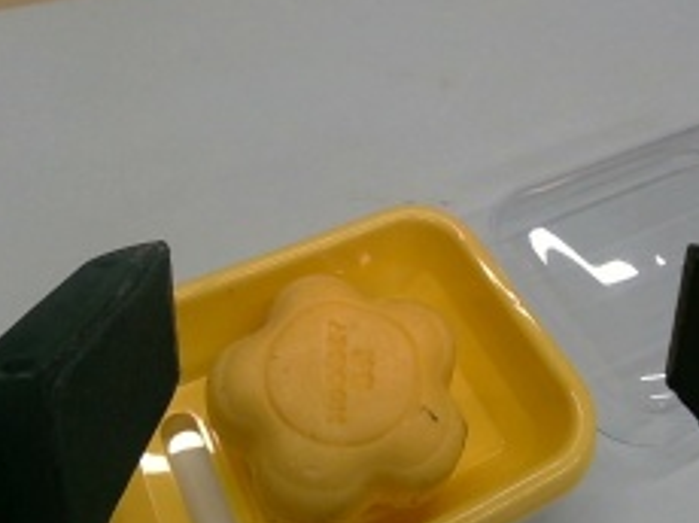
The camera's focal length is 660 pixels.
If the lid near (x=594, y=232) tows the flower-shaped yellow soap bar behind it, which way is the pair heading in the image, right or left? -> right
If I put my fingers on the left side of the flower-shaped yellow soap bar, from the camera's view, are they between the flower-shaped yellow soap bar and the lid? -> no
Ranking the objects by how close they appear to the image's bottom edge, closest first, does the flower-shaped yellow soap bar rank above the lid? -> yes
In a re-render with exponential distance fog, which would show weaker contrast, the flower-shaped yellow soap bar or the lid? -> the lid
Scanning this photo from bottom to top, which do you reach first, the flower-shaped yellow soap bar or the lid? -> the flower-shaped yellow soap bar
